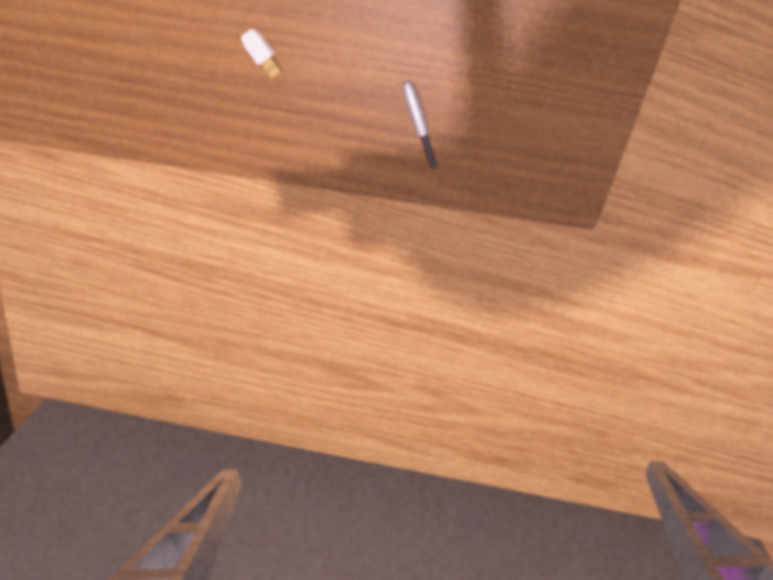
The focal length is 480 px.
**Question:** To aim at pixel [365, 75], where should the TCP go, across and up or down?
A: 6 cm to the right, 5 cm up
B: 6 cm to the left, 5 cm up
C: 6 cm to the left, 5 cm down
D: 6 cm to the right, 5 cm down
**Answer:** B

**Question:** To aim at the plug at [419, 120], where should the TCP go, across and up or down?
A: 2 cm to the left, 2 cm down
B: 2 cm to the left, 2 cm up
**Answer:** B

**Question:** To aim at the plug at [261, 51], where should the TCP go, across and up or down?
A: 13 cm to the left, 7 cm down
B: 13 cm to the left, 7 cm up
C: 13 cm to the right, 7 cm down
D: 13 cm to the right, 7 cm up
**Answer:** B

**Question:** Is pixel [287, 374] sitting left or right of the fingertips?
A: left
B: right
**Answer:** A

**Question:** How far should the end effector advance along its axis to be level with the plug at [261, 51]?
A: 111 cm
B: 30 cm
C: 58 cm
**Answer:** B

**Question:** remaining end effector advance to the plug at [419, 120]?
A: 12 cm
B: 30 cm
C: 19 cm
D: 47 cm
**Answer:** B

